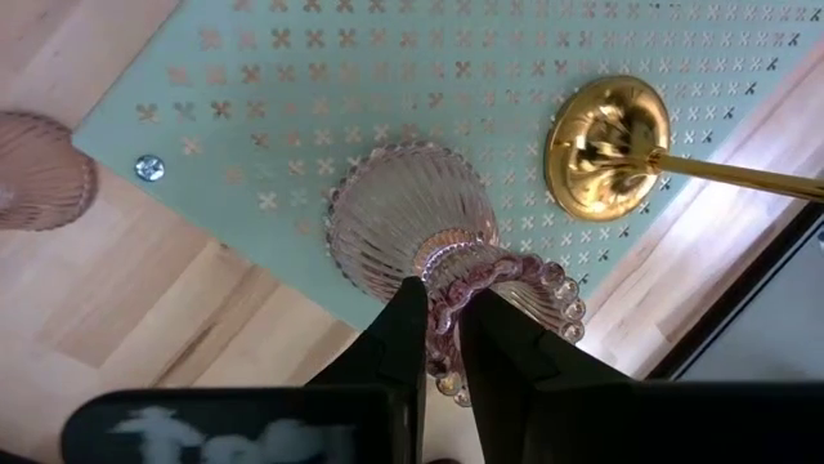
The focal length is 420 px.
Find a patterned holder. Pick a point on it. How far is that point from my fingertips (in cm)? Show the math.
Where the fingertips would meet: at (448, 303), depth ≈ 10.9 cm
Patterned holder: at (46, 172), depth ≈ 23.1 cm
Forward = object depth − fingertip depth = 23.1 − 10.9 = 12.2 cm
Right of the fingertips ≈ -21.2 cm
Down from the fingertips ≈ -5.2 cm
Total distance = √(forward² + right² + down²) = √(12.2² + (-21.2)² + (-5.2)²) = 25.0 cm
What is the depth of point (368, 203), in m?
0.148
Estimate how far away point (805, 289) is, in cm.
48.5
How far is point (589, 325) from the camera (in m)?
0.420
